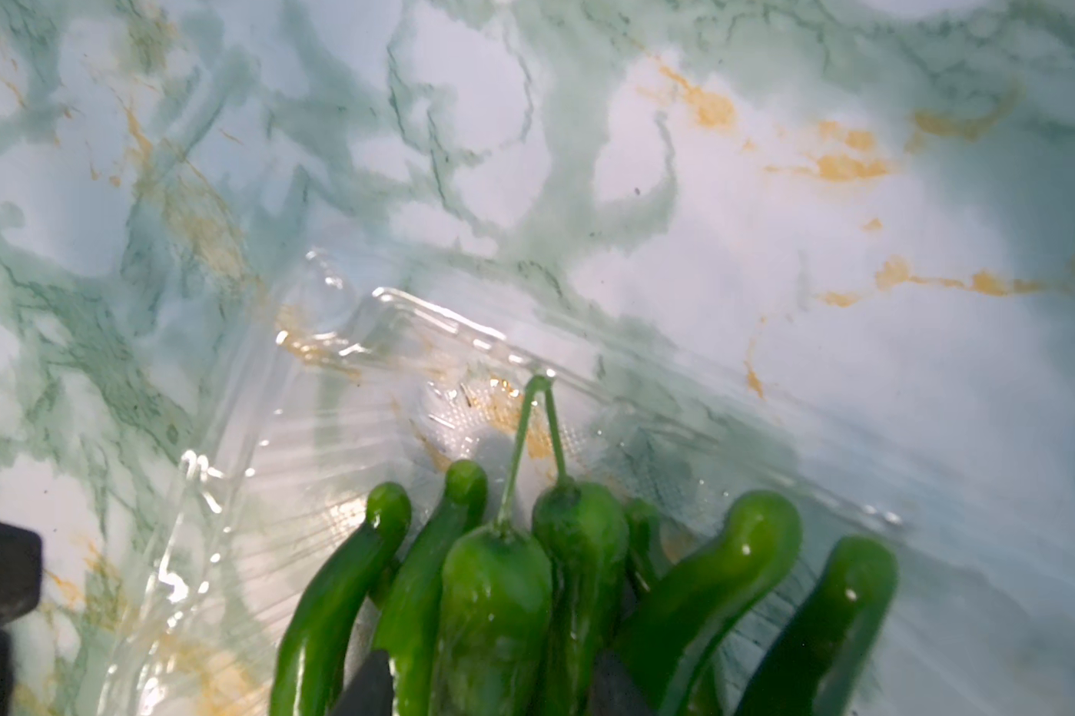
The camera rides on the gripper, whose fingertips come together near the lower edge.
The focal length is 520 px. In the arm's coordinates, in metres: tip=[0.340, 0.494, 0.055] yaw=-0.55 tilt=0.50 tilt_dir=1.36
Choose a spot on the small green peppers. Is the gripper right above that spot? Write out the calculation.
Small green peppers: pixel (489, 620)
Where the gripper would land: (474, 681)
Offset right in the picture ≈ 0.003 m
Offset up in the picture ≈ 0.012 m
Picture right, in the arm's axes = (cos(yaw), sin(yaw)) = (cos(-0.55), sin(-0.55)) = (0.853, -0.523)
Picture up, in the arm's axes = (-sin(yaw), cos(yaw)) = (0.523, 0.853)
Move = offset right · picture right + offset up · picture up = 0.003 · (0.853, -0.523) + 0.012 · (0.523, 0.853) = (0.009, 0.009) m
Target = tip + move = (0.340, 0.494) + (0.009, 0.009) = (0.349, 0.503) m
Distance to move = √(0.009² + 0.009²) = 0.013 m
Lined up (within 0.02 m)? 0.013 < 0.02, so yes
